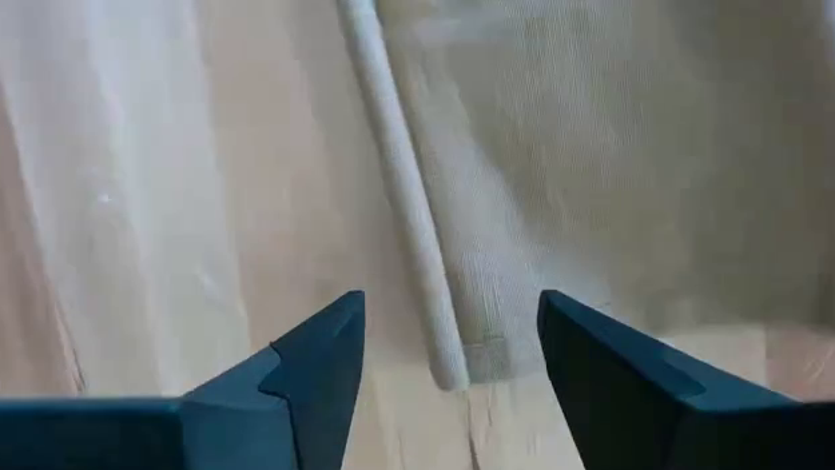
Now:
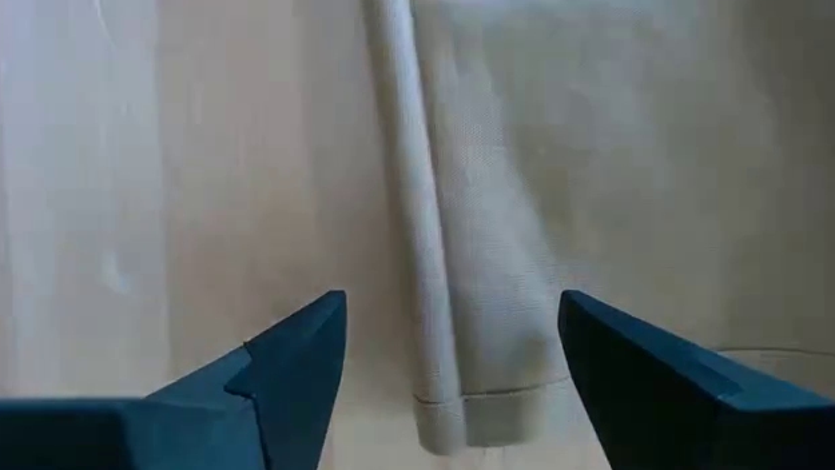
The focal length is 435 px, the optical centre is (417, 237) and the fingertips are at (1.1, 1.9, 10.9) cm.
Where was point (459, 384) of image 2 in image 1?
[460, 340]
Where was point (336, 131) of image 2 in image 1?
[346, 151]
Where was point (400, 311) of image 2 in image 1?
[409, 283]
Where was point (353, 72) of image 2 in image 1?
[351, 103]
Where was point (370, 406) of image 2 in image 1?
[396, 355]
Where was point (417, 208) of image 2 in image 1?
[413, 217]
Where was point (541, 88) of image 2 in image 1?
[499, 93]
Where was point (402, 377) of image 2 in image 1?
[417, 332]
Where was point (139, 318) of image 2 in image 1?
[225, 308]
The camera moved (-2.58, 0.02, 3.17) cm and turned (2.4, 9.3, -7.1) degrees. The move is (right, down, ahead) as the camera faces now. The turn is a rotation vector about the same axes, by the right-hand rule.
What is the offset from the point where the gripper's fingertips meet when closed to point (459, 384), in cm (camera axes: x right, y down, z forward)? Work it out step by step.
Same point in image 1: (460, 340)
Lens distortion: small
With the camera's turn undone = (460, 340) rotated by (-2.4, -9.3, 7.1) degrees = (375, 360)
Shift in x = 375 - 459 = -84 px
Pixels from centre = 375 - 417 = -42 px
Depth = (focal length · move right - pixels from centre · move ahead) / shift = (435 · (-2.58) - (-42) · 3.17) / (-84) = (-1122.3 - (-133.14)) / (-84) = -989.16 / (-84) = 11.8 cm
Right of the camera = (x - centre x) · depth / focal length = (459 - 417) · 11.8 / 435 = 1.1 cm
Down from the camera = (y - centre y) · depth / focal length = (384 - 237) · 11.8 / 435 = 4.0 cm
Offset = (right, down, depth) - fingertips = (1.1, 4.0, 11.8) - (1.1, 1.9, 10.9) = (0.0, 2.1, 0.9) cm
Between the fingers? no
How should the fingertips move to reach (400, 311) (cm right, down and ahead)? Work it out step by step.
Same point in image 1: (409, 283)
Lens distortion: small
With the camera's turn undone = (409, 283) rotated by (-2.4, -9.3, 7.1) degrees = (331, 297)
Shift in x = 331 - 400 = -69 px
Pixels from centre = 331 - 417 = -86 px
Depth = (focal length · move right - pixels from centre · move ahead) / shift = (435 · (-2.58) - (-86) · 3.17) / (-69) = (-1122.3 - (-272.62)) / (-69) = -849.68 / (-69) = 12.3 cm
Right of the camera = (x - centre x) · depth / focal length = (400 - 417) · 12.3 / 435 = -0.5 cm
Down from the camera = (y - centre y) · depth / focal length = (311 - 237) · 12.3 / 435 = 2.1 cm
Offset = (right, down, depth) - fingertips = (-0.5, 2.1, 12.3) - (1.1, 1.9, 10.9) = (-1.6, 0.2, 1.4) cm
Between the fingers? maybe
